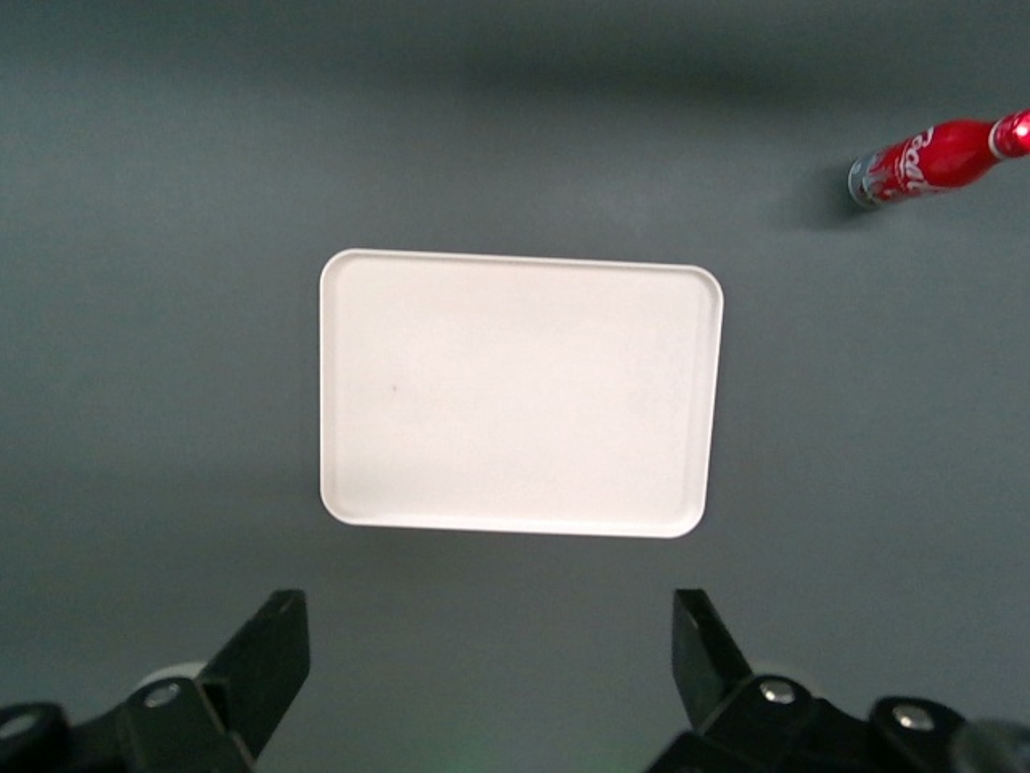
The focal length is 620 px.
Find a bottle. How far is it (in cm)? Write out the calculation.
Pixel: (953, 153)
Edge pixels: (931, 127), (952, 189)
Span in pixels = sqrt((952 - 931)^2 + (189 - 127)^2) = 65 px
True span ≈ 5.0 cm
Depth = focal length * true span / span in pixels = 620 * 5.0 / 65 = 47.7 cm
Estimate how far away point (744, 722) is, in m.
0.087
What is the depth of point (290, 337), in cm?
58.6
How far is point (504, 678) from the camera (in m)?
0.628
